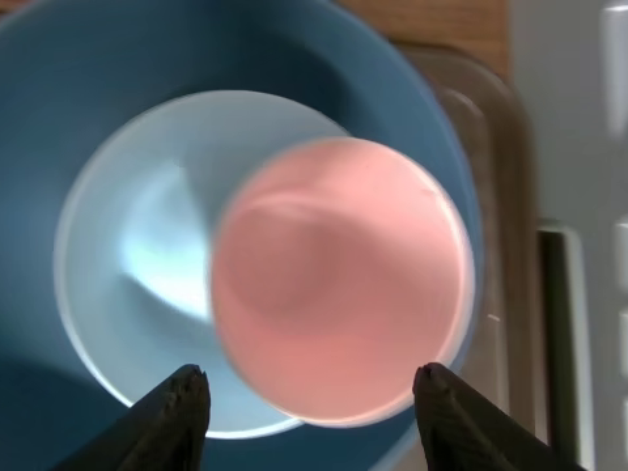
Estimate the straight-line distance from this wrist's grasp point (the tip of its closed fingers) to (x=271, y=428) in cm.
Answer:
6.3

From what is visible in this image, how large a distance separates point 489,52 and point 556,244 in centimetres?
11.2

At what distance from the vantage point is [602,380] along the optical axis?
0.650 ft

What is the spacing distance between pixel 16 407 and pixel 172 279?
6.9 centimetres

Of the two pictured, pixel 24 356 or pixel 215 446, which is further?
pixel 215 446

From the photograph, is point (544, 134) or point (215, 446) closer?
point (215, 446)

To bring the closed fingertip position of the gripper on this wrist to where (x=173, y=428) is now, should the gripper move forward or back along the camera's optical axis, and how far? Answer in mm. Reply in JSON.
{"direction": "back", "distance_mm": 20}

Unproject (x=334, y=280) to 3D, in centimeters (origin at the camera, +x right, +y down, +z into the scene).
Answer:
(0.6, 1.3, 12.5)

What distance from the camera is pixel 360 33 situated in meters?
0.162

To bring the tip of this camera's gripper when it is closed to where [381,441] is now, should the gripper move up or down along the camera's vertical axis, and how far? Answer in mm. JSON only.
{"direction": "down", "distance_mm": 47}

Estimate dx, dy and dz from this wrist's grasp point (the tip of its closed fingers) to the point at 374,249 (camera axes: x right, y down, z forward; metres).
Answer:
(0.020, -0.030, 0.030)

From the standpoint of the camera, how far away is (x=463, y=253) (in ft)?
0.406

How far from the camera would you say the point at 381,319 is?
0.125 metres

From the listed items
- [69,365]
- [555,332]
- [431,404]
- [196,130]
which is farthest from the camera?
[555,332]

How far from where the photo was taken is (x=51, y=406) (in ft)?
0.501

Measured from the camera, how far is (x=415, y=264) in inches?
4.93

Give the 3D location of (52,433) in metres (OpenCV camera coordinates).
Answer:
(-0.092, 0.070, 0.147)

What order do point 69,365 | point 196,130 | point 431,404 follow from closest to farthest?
point 431,404 → point 196,130 → point 69,365

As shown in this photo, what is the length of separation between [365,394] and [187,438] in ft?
0.172

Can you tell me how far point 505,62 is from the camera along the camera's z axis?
0.242 m

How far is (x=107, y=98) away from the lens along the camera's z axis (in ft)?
0.547

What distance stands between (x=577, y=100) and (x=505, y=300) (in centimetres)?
10.8

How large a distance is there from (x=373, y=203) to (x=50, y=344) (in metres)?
0.136

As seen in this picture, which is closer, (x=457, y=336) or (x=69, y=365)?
(x=457, y=336)

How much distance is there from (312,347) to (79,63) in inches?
5.12

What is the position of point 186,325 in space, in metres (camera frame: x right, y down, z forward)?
(-0.056, 0.039, 0.184)

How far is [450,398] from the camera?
74 millimetres
